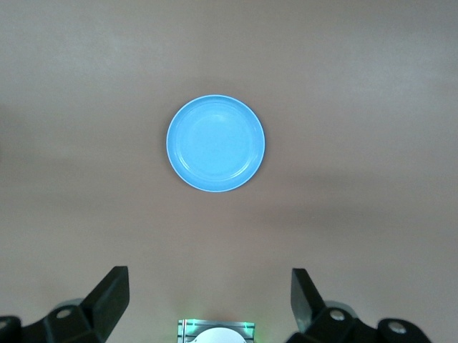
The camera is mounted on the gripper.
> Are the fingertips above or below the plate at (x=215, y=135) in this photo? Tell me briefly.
In the photo, the fingertips are below the plate at (x=215, y=135).
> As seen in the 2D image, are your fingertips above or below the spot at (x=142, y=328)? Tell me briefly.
The fingertips appear above the spot at (x=142, y=328) in the 2D image.
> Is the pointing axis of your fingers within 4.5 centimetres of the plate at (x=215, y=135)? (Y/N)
N
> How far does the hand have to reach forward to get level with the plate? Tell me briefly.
I'd say 42.3 centimetres.
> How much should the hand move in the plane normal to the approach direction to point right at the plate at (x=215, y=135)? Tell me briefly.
Move 1.6 centimetres left and 8.8 centimetres up.
